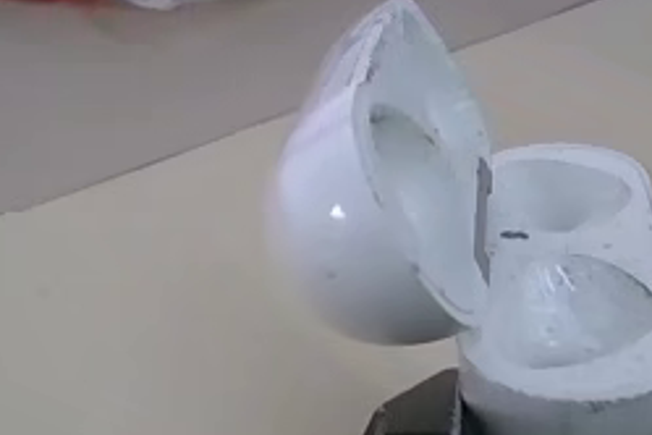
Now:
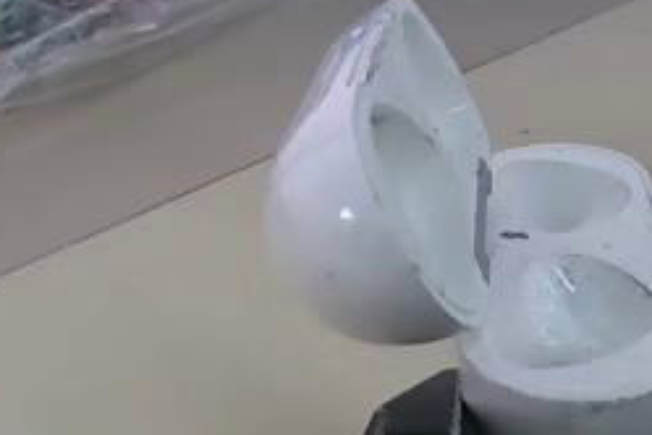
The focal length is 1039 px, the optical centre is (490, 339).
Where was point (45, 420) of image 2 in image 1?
[212, 284]
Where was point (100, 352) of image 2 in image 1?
[261, 229]
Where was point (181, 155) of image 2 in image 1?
hidden
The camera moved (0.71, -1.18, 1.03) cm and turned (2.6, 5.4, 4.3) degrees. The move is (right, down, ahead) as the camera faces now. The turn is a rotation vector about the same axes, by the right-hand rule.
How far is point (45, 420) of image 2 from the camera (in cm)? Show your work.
Same point in image 1: (212, 284)
Lens distortion: small
Without the rotation = (212, 284) rotated by (-2.6, -5.4, -4.3) degrees = (103, 356)
Parallax in y = 356 − 420 = -64 px
Pixels from centre = 356 − 339 = 17 px
Depth = (focal length × move down − pixels from centre × move ahead) / parallax = (1039 × (-1.18) − 17 × 1.03) / (-64) = (-1226.02 − 17.51) / (-64) = -1243.53 / (-64) = 19.4 cm
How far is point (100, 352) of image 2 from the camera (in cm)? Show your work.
Same point in image 1: (261, 229)
Lens distortion: small
Without the rotation = (261, 229) rotated by (-2.6, -5.4, -4.3) degrees = (151, 296)
Parallax in y = 296 − 352 = -56 px
Pixels from centre = 296 − 339 = -43 px
Depth = (focal length × move down − pixels from centre × move ahead) / parallax = (1039 × (-1.18) − (-43) × 1.03) / (-56) = (-1226.02 − (-44.29)) / (-56) = -1181.73 / (-56) = 21.1 cm
